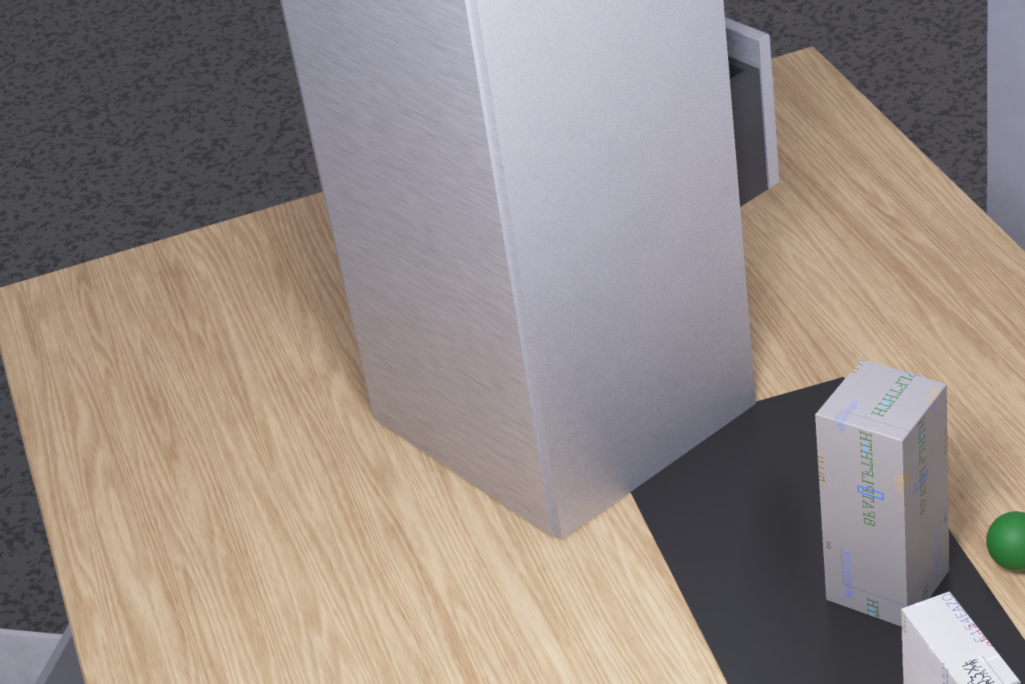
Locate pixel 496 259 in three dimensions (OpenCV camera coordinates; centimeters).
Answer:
(-1.2, -6.2, 158.6)

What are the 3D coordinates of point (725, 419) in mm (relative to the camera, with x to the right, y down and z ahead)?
(184, 67, 1824)

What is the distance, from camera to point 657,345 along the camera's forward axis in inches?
67.71

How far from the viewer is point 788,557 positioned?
168.5 cm

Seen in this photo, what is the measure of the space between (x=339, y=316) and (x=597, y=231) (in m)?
0.48

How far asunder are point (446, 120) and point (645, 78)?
159 mm

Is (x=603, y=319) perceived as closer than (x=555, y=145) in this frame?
No

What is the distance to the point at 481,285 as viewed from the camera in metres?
1.62

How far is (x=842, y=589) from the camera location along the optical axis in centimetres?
162.3

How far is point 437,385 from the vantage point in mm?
1767

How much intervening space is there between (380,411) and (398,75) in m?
0.41

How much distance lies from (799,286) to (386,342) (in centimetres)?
41.9

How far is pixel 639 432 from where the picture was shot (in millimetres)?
1749

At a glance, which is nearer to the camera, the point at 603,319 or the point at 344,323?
the point at 603,319

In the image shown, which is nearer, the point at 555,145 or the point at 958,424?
the point at 555,145

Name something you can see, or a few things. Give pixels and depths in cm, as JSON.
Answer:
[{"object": "ball", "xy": [1007, 541], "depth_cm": 161.6}]

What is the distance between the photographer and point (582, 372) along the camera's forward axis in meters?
1.67

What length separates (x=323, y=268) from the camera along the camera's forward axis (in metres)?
2.11
